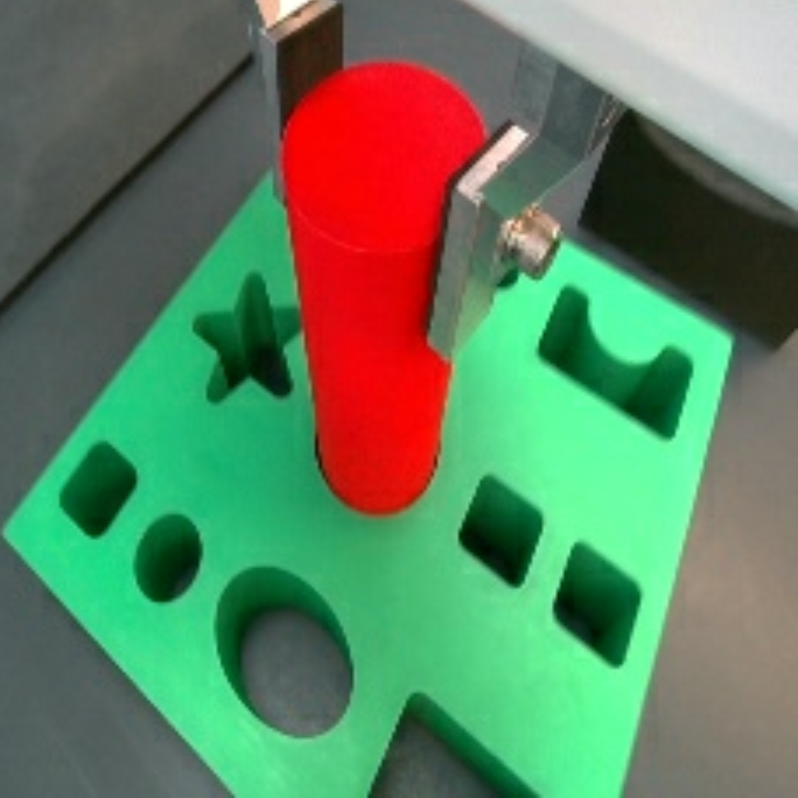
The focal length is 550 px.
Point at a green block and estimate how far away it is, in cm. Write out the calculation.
Location: (516, 610)
Opposite edges: (72, 438), (671, 584)
Size in pixels = sqrt((671 - 72)^2 + (584 - 438)^2) = 617 px
Physical size: about 24.5 cm
Depth = focal length * physical size / size in pixels = 550 * 24.5 / 617 = 21.8 cm
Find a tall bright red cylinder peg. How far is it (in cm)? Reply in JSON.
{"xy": [369, 159], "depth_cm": 13.2}
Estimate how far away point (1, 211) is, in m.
0.31
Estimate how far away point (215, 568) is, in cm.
21.1
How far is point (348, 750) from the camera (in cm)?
18.4
